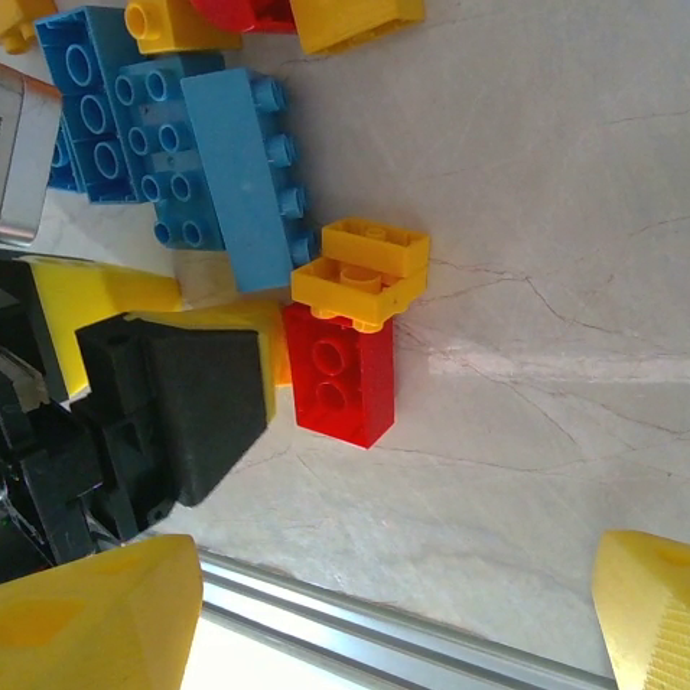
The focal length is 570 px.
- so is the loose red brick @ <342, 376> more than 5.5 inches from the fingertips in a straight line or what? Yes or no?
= no
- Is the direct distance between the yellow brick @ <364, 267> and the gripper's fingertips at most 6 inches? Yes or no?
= yes
